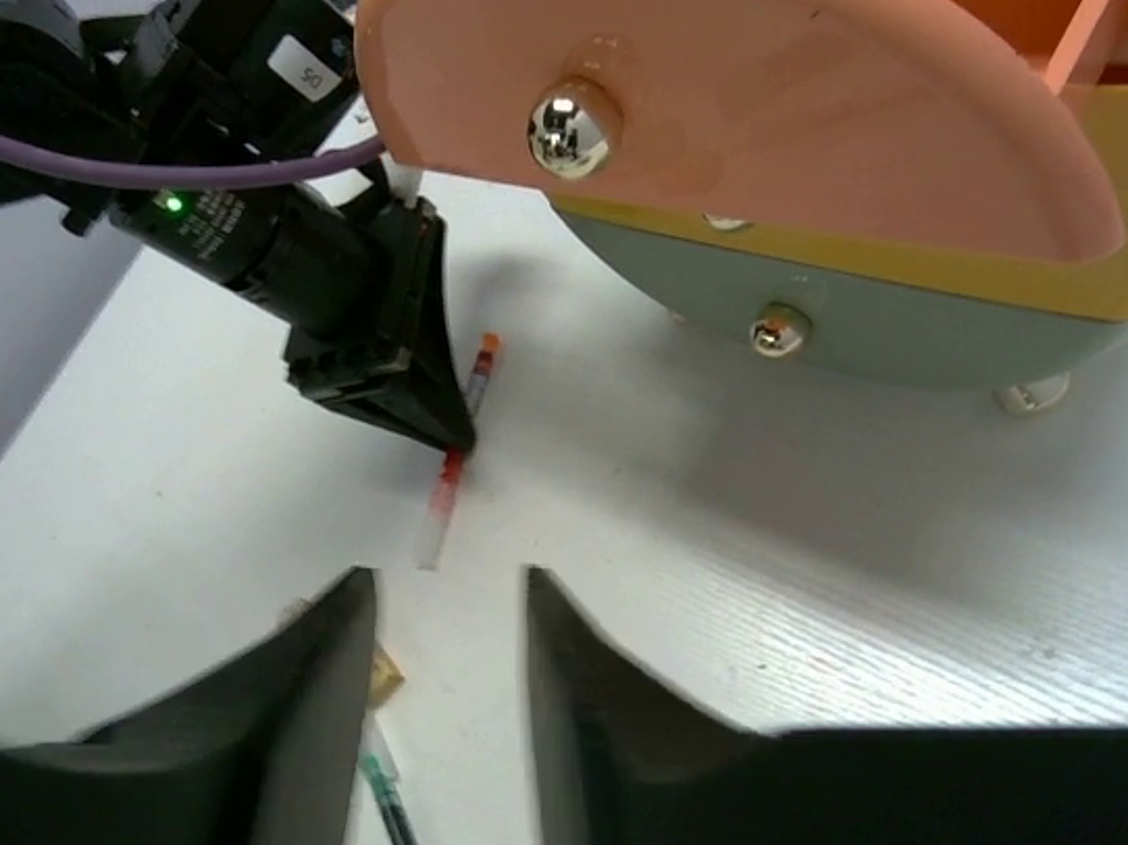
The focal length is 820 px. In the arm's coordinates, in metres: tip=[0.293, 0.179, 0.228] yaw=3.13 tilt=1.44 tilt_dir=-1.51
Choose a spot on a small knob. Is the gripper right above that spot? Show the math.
Small knob: pixel (573, 121)
Going straight down, the gripper lands at: (745, 791)
Gap right in the image ≈ 0.033 m (as if seen from straight overhead; perspective puts the point's pixel left of the landing spot)
Gap up in the image ≈ 0.109 m
Image right, in the arm's axes = (cos(yaw), sin(yaw)) = (cos(3.13), sin(3.13)) = (-1.000, 0.012)
Image up, in the arm's axes = (-sin(yaw), cos(yaw)) = (-0.012, -1.000)
Move = gap right × image right + gap up × image up = 0.033 × (-1.000, 0.012) + 0.109 × (-0.012, -1.000) = (-0.034, -0.109) m
Goal = tip + move = (0.293, 0.179) + (-0.034, -0.109) = (0.259, 0.070) m
Length of the move = √((-0.034)² + (-0.109)²) = 0.114 m
Lined up (within 0.02 m)? 0.114 ≥ 0.02, so no
